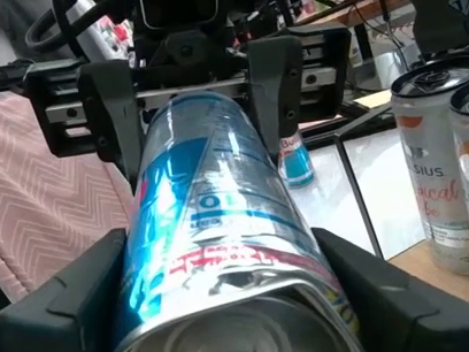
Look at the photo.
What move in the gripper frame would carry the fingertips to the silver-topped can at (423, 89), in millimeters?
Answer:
Right 146 millimeters, then up 30 millimeters, then forward 156 millimeters
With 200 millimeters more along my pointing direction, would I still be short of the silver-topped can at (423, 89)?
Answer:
No
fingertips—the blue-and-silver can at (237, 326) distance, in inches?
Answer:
About 1.6 inches
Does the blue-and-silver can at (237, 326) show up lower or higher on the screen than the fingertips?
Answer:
Lower
